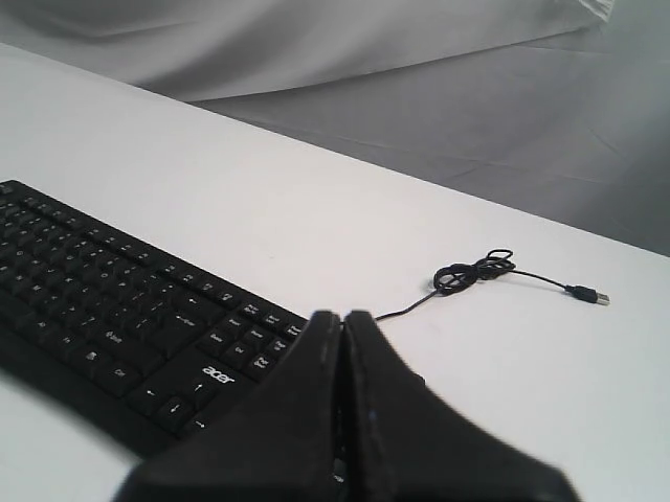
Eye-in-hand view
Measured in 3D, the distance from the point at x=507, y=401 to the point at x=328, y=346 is 12.8in.
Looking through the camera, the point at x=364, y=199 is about 24.8in away.
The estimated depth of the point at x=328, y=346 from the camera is 3.7in.
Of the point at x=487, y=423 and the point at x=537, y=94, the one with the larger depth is the point at x=537, y=94.
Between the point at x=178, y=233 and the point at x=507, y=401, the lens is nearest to the point at x=507, y=401.
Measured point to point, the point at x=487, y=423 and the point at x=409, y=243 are 9.1in apart.
